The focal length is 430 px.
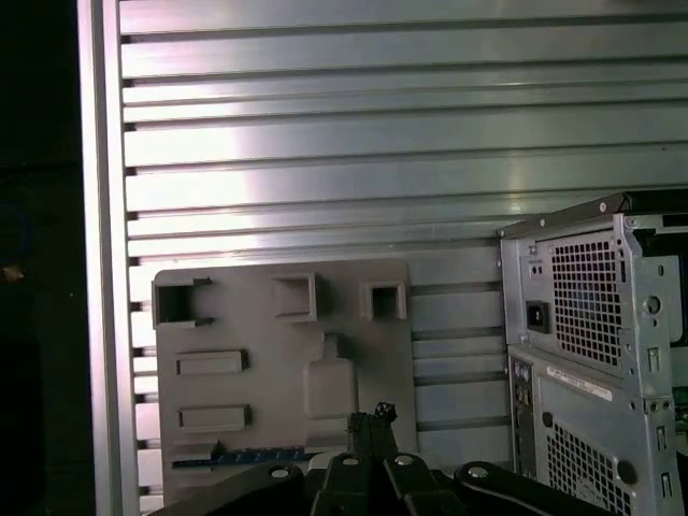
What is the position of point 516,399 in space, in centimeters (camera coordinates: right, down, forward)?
(14.5, 11.3, 35.4)

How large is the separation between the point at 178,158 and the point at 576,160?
1.168ft

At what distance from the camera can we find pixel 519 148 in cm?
38.1

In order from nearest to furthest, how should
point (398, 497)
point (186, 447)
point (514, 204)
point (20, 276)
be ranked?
point (398, 497), point (186, 447), point (514, 204), point (20, 276)

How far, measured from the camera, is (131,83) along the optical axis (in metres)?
0.378

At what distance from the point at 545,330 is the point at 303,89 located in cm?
28.5

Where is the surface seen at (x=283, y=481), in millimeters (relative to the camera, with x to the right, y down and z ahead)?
(-15, 55, 107)

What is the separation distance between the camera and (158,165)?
0.376 m

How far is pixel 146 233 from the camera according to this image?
1.222 ft

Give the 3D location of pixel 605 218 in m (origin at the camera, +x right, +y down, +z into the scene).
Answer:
(0.144, -0.025, 0.232)

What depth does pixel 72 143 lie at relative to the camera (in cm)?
119.0

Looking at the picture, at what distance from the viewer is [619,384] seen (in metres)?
0.227

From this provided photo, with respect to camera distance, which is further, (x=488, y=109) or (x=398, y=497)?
(x=488, y=109)

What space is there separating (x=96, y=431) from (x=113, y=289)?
0.123 m

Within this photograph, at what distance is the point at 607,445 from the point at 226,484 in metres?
0.222

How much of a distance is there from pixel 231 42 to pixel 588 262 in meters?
0.340

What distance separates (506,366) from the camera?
1.227 ft

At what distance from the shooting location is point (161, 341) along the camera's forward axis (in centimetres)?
36.3

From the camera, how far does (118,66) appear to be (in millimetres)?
377

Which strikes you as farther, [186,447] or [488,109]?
[488,109]

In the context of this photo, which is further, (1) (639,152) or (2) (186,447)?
(1) (639,152)

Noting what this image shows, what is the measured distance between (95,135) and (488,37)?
36.2cm

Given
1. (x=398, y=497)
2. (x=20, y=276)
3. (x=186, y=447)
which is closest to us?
(x=398, y=497)
